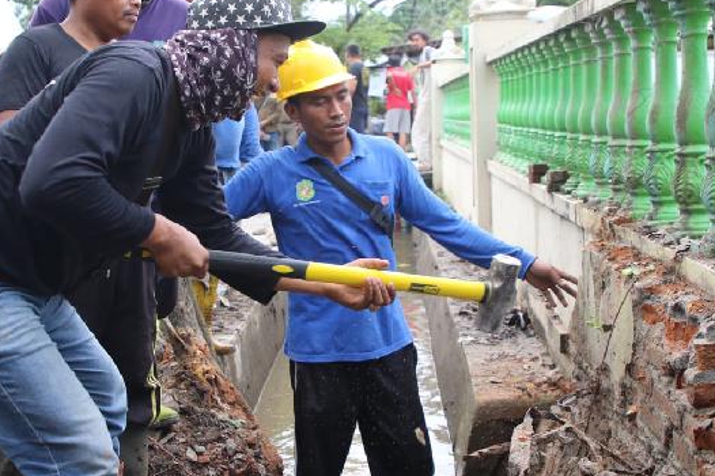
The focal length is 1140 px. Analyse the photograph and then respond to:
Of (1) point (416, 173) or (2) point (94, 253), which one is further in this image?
(1) point (416, 173)

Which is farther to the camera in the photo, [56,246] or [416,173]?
[416,173]

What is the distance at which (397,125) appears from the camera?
20322 millimetres

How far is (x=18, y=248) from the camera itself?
2.74m

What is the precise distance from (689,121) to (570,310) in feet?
6.66

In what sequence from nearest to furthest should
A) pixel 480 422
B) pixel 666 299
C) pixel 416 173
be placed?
pixel 666 299
pixel 416 173
pixel 480 422

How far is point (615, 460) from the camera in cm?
378

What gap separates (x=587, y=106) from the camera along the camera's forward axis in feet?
19.7

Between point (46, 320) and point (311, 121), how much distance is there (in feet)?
5.06

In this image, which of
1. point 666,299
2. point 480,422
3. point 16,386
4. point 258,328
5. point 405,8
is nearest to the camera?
point 16,386

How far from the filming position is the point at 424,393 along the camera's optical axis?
26.7 ft

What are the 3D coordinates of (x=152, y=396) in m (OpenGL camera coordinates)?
(-0.70, -0.54, -3.85)

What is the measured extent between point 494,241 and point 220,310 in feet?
13.6

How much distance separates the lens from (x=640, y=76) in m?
4.83

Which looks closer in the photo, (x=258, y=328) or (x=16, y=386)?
(x=16, y=386)

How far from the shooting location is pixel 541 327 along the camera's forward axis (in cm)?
648

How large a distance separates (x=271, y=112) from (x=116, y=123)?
11146mm

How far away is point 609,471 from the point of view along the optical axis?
3.60 m

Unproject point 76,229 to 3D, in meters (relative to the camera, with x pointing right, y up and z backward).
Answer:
(-0.65, 0.02, -2.60)

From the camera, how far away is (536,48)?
7.34 meters

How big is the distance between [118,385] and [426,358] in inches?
245

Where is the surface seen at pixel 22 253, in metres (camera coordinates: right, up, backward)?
(-0.82, -0.04, -2.74)

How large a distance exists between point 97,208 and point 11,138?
376 millimetres
